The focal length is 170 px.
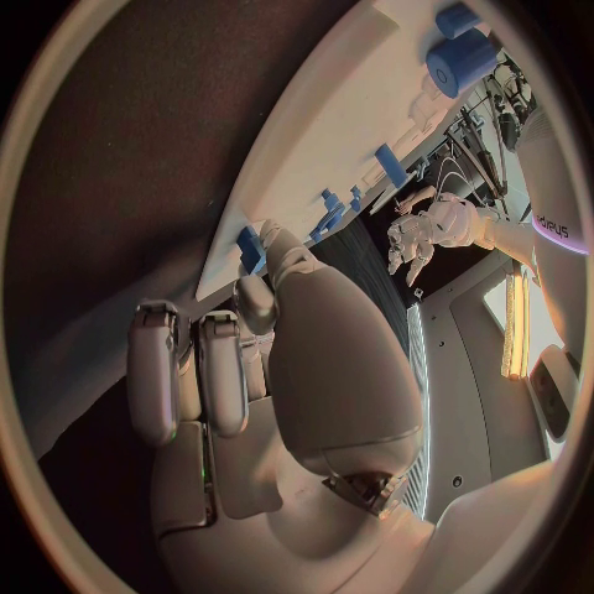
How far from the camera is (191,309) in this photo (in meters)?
0.20

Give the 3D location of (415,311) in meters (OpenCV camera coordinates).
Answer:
(2.161, 0.204, 2.458)

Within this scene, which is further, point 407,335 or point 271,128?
point 407,335

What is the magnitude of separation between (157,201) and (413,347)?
2632 mm

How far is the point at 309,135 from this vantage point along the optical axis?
0.07m

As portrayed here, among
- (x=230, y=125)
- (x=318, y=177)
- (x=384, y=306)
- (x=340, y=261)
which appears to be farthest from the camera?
(x=384, y=306)

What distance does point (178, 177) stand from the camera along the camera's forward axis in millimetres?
56

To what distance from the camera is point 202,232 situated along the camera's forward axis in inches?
3.92

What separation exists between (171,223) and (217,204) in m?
0.03

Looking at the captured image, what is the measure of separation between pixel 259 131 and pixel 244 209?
1.58 inches

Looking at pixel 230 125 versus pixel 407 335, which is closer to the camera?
pixel 230 125

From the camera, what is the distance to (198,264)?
128 millimetres

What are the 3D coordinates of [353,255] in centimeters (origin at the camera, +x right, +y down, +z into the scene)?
(56.9, -30.7, 147.1)

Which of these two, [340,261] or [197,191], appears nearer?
[197,191]

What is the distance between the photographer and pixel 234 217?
0.10m

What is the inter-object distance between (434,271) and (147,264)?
3392mm

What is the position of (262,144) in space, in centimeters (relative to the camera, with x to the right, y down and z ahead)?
(-1.4, -6.0, 6.8)

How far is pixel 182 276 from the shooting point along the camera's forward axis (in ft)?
0.40

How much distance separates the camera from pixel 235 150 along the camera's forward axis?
6.7cm

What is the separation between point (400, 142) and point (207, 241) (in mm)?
275

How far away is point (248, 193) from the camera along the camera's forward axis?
0.09 metres

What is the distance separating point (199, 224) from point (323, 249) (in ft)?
3.40

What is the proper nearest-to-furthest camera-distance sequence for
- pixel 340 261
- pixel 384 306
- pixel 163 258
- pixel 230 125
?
pixel 230 125 → pixel 163 258 → pixel 340 261 → pixel 384 306
